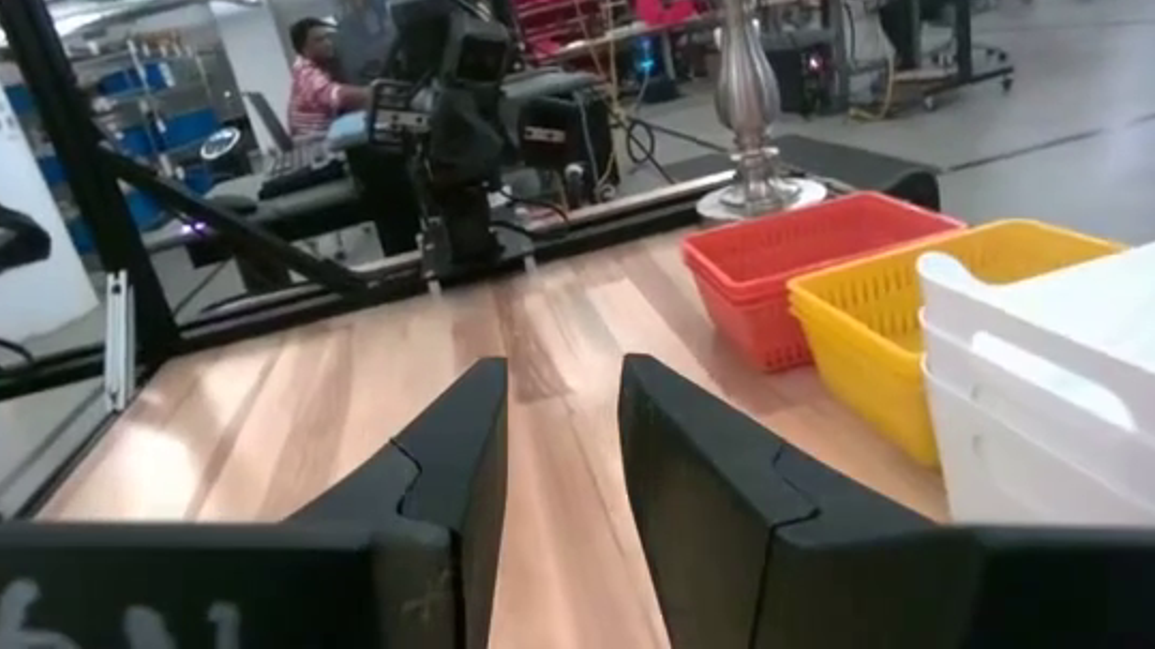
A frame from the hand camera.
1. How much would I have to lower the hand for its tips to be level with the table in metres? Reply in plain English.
The tool tip's height over the table is 0.196 meters.
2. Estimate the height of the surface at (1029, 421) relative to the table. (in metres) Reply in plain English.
Measured up from the table, the surface at (1029, 421) is at 0.088 meters.
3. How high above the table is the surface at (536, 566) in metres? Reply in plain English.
Measured up from the table, the surface at (536, 566) is at 0.000 meters.
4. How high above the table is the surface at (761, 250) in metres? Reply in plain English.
Measured up from the table, the surface at (761, 250) is at 0.050 meters.
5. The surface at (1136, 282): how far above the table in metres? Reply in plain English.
Relative to the table, the height of the surface at (1136, 282) is 0.108 meters.
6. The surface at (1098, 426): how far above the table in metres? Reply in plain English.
Relative to the table, the height of the surface at (1098, 426) is 0.101 meters.
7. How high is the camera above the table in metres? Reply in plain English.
The lens's height over the table is 0.249 meters.
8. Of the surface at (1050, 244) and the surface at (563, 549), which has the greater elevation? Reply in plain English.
The one that's higher is the surface at (1050, 244).
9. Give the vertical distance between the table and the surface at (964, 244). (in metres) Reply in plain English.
Relative to the table, the height of the surface at (964, 244) is 0.071 meters.
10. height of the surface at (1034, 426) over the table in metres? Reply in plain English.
The surface at (1034, 426) is 0.086 meters above the table.
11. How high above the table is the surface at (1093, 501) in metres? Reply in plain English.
Measured up from the table, the surface at (1093, 501) is at 0.070 meters.
